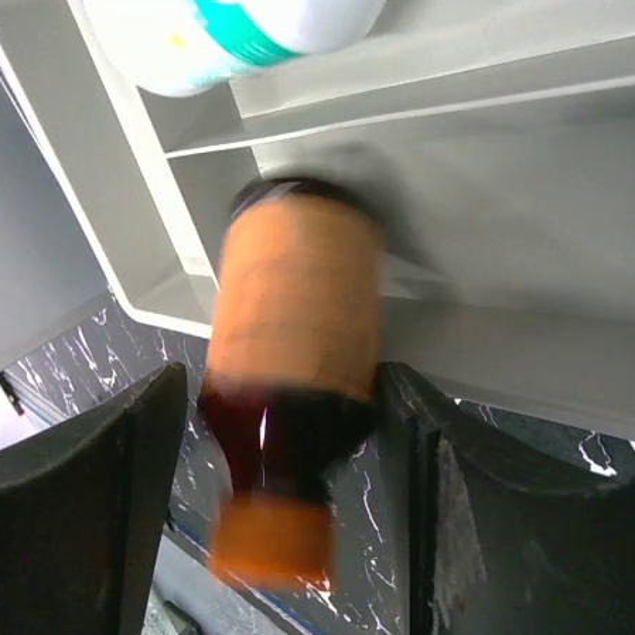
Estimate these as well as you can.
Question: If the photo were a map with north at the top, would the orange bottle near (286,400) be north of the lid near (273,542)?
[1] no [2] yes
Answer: 2

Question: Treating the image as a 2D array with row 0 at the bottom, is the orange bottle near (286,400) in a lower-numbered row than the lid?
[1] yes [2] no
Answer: 2

